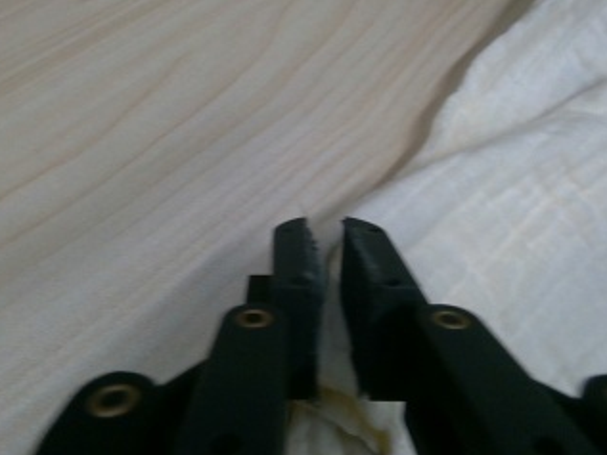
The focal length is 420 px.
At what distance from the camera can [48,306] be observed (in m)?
0.11

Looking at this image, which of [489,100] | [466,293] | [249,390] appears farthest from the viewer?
[489,100]

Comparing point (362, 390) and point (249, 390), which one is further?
point (362, 390)

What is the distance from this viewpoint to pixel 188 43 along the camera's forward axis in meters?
0.16

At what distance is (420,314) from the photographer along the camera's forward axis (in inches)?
2.82

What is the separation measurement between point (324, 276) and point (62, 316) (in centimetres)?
7.4

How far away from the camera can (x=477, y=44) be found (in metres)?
0.18

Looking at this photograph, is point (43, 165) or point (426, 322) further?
point (43, 165)

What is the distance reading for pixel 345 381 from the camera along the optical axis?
9.2 centimetres

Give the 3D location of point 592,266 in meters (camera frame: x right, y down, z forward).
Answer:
(0.090, 0.012, 0.132)

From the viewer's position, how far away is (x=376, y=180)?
0.15m

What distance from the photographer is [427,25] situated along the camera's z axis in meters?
0.18

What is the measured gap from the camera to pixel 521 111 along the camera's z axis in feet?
0.54

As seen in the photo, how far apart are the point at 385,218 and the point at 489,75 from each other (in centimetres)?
9.1

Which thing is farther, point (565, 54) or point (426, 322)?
point (565, 54)

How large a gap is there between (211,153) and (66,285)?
0.06 m

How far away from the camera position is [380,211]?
0.12m

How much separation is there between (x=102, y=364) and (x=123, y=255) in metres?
0.03

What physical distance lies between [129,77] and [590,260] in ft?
0.55

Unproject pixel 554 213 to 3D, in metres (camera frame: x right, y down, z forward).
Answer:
(0.081, -0.005, 0.136)

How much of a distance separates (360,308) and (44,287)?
0.299ft

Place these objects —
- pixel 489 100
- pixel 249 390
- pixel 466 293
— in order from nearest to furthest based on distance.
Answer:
pixel 249 390 → pixel 466 293 → pixel 489 100

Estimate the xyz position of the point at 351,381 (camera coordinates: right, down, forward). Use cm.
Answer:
(1.1, 3.4, 9.2)
